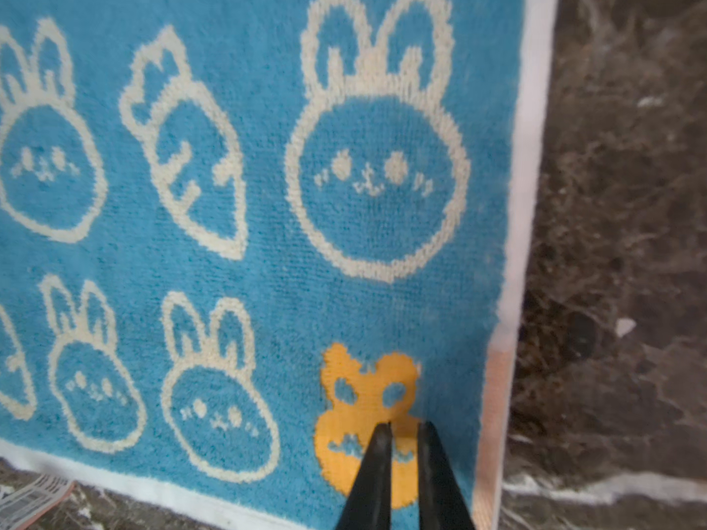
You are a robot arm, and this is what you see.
Does the white barcode label lie left or right of the jaws?
=> left
Does the blue towel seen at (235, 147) lie left or right of the jaws?
=> left
Can you tell how far the blue towel is from the camera?
=> Estimated at 9.4 cm.
From the fingertips, how far forward (along the gripper axis) is the white barcode label?
=> Approx. 3.0 cm.
The white barcode label: how far above or below the gripper axis, as the wrist camera sees it?
=> That's 8.4 cm down, gripper frame.
